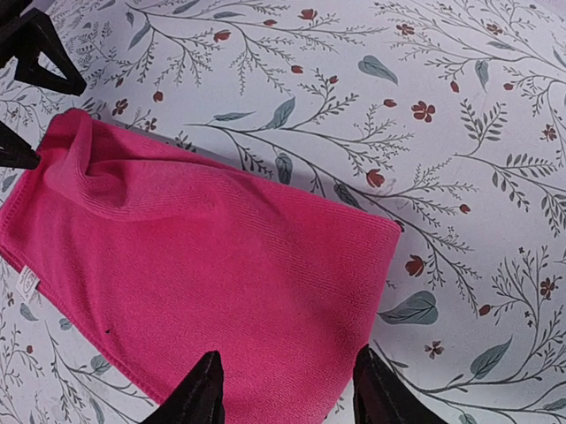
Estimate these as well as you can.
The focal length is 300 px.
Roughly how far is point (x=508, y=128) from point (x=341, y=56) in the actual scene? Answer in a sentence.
It's about 5.2 inches.
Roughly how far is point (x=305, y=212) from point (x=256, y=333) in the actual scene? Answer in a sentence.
It's about 2.6 inches.
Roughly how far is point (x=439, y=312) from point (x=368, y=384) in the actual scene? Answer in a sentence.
It's about 3.7 inches.
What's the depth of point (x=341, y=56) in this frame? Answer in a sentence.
Point (x=341, y=56) sits about 7.8 inches away.
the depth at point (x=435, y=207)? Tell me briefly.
6.4 inches.
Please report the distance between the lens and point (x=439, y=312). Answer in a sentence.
It's 5.8 inches away.
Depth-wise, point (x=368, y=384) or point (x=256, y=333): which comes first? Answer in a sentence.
I'd say point (x=368, y=384).
